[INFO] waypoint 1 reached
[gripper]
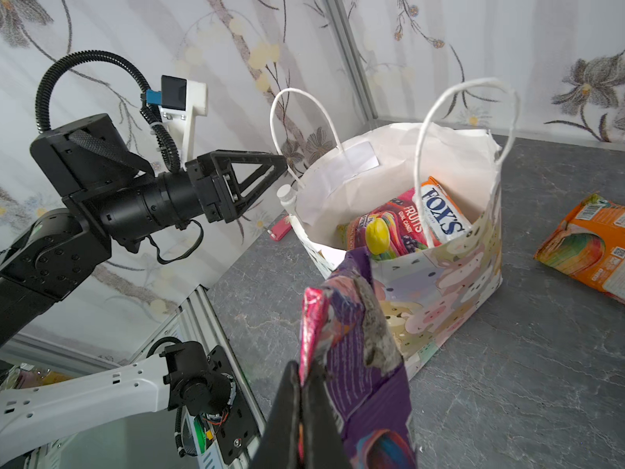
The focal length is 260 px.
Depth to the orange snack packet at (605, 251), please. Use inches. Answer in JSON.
{"answer_in": 14.2}
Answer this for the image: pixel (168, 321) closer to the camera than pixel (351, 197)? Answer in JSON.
{"answer": false}
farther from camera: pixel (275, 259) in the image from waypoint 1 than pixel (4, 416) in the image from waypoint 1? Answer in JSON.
{"answer": true}
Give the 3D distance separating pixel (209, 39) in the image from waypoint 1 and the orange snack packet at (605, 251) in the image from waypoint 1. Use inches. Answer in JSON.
{"answer_in": 29.7}
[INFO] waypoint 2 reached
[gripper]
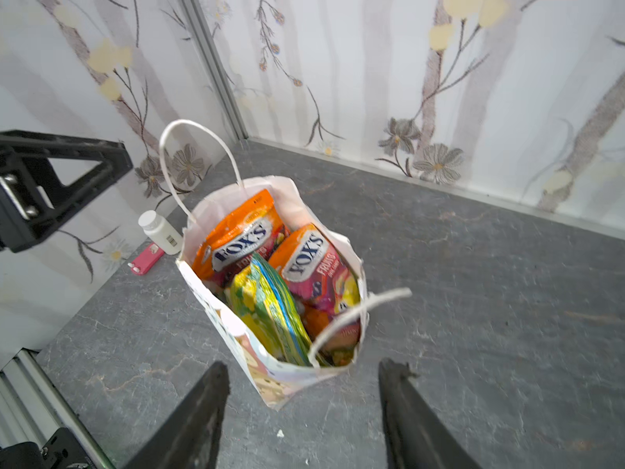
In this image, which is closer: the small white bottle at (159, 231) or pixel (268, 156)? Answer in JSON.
{"answer": "small white bottle at (159, 231)"}
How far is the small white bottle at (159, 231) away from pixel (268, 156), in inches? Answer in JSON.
{"answer_in": 14.0}
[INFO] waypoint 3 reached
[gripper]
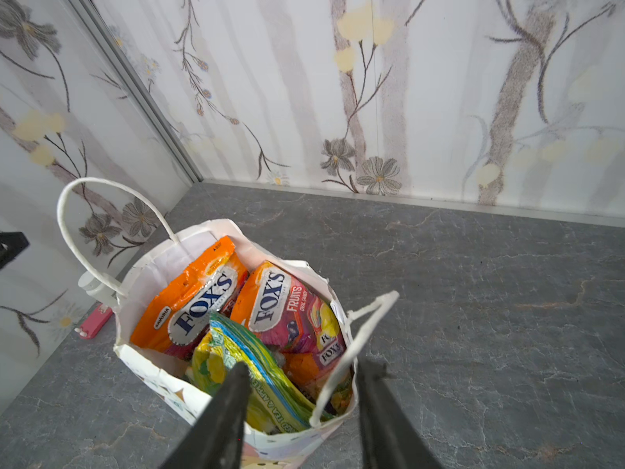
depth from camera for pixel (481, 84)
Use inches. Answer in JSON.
{"answer_in": 16.6}
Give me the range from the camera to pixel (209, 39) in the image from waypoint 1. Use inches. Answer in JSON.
{"answer_in": 21.6}
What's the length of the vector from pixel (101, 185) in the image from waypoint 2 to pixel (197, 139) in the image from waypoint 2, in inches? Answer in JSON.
{"answer_in": 24.2}
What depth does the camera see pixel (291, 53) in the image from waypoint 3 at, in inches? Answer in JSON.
{"answer_in": 19.1}
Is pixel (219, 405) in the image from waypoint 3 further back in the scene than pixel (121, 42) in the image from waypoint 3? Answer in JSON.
{"answer": false}
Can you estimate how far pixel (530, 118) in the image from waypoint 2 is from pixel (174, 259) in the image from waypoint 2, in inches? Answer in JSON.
{"answer_in": 29.7}
